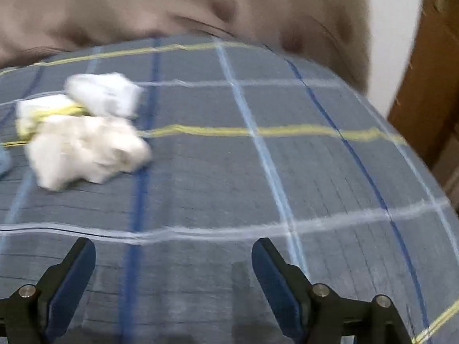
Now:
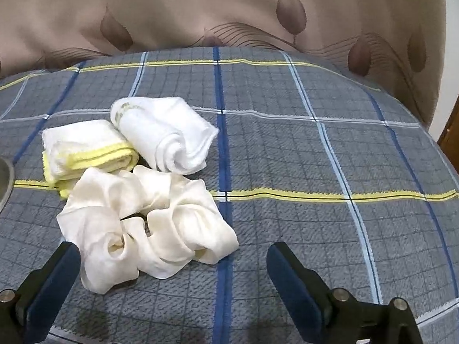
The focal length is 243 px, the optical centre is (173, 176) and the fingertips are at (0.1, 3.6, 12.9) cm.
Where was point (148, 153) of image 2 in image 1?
[92, 107]
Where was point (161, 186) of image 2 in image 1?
[98, 123]
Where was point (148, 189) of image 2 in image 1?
[89, 125]
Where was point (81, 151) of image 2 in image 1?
[45, 110]
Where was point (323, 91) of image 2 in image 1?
[245, 64]
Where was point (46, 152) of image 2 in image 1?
[19, 118]
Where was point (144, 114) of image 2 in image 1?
[90, 83]
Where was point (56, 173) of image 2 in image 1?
[27, 126]
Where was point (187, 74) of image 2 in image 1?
[130, 60]
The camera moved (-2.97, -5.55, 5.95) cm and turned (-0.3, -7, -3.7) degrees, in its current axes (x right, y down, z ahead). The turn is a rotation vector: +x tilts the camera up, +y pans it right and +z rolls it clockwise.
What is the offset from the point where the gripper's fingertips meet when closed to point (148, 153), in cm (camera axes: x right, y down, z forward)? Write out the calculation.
Same point in image 1: (92, 107)
Lens distortion: too large to triangulate
Depth by eye ≈ 15.8 cm
Right of the camera = (x - centre x) · depth / focal length = (148 - 173) · 15.8 / 243 = -1.6 cm
Down from the camera = (y - centre y) · depth / focal length = (153 - 176) · 15.8 / 243 = -1.5 cm
From the fingertips = (right, down, depth) - fingertips = (-1.6, -1.5, 15.8) - (0.1, 3.6, 12.9) = (-1.7, -5.1, 2.9) cm
Between the fingers? no
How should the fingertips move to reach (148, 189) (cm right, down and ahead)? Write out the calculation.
Same point in image 1: (89, 125)
Lens distortion: small
With the camera's turn undone = (89, 125) rotated by (0.3, 7, 3.7) degrees = (124, 121)
Parallax in y = 121 - 189 = -68 px
Pixels from centre = 121 - 176 = -55 px
Depth = (focal length · move down - pixels from centre · move ahead) / parallax = (243 · (-5.55) - (-55) · 5.95) / (-68) = (-1348.65 - (-327.25)) / (-68) = -1021.4 / (-68) = 15.0 cm
Right of the camera = (x - centre x) · depth / focal length = (148 - 173) · 15.0 / 243 = -1.5 cm
Down from the camera = (y - centre y) · depth / focal length = (189 - 176) · 15.0 / 243 = 0.8 cm
From the fingertips = (right, down, depth) - fingertips = (-1.5, 0.8, 15.0) - (0.1, 3.6, 12.9) = (-1.6, -2.8, 2.1) cm
Between the fingers? no
